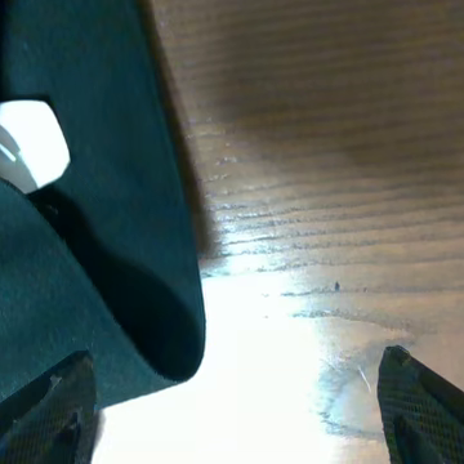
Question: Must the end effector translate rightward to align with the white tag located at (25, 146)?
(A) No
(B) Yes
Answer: A

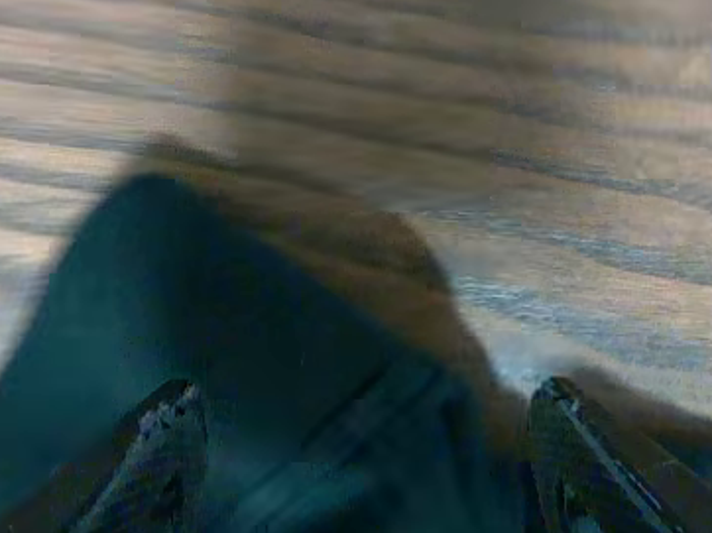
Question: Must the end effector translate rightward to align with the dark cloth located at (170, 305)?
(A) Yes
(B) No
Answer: B

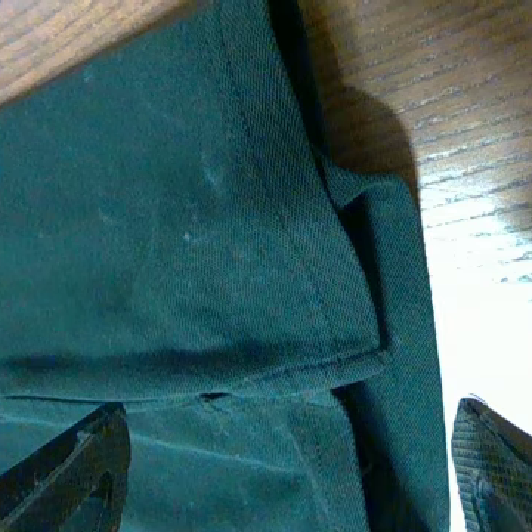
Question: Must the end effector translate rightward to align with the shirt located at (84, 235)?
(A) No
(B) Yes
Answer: A

